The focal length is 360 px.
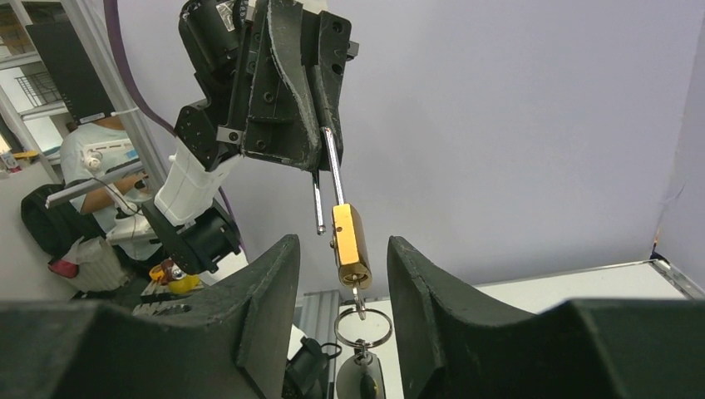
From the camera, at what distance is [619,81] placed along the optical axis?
2.142 ft

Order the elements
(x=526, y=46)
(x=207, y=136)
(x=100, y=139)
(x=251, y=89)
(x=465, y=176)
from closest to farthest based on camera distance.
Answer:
1. (x=251, y=89)
2. (x=207, y=136)
3. (x=526, y=46)
4. (x=465, y=176)
5. (x=100, y=139)

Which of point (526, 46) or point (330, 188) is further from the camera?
point (330, 188)

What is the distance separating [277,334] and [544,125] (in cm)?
74.0

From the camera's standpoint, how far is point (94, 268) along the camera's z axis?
2.334m

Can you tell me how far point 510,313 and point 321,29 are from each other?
0.205 meters

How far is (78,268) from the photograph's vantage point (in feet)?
7.558

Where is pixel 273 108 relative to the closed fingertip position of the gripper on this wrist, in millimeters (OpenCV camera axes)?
(-45, -75, 79)

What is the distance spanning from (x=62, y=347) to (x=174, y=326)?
12 millimetres

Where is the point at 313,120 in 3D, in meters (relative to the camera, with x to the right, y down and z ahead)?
(-0.019, -0.040, 0.182)

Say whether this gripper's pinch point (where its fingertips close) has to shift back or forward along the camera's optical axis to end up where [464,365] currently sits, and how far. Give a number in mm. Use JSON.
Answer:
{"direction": "back", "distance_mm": 96}

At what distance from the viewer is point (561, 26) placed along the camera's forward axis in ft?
2.004

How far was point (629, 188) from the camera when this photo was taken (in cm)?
76.0

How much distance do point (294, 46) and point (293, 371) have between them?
513 millimetres

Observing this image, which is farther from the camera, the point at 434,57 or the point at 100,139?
the point at 100,139

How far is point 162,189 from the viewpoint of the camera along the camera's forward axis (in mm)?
489

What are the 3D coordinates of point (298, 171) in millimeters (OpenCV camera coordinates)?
(-105, -57, 750)

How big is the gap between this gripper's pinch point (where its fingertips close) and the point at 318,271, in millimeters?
757

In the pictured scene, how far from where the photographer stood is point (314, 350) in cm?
60.5

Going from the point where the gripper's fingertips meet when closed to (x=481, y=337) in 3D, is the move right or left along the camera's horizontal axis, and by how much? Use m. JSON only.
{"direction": "right", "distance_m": 0.019}

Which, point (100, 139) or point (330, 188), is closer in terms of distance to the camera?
point (330, 188)

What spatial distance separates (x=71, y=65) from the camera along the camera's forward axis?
76.5 cm

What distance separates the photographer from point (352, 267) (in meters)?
0.131

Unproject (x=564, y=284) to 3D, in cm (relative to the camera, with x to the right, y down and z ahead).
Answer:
(47.4, 18.9, 78.8)

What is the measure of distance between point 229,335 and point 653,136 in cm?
90.5

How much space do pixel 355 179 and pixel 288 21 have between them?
0.547 metres

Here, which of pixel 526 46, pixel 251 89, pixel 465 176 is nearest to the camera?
pixel 251 89
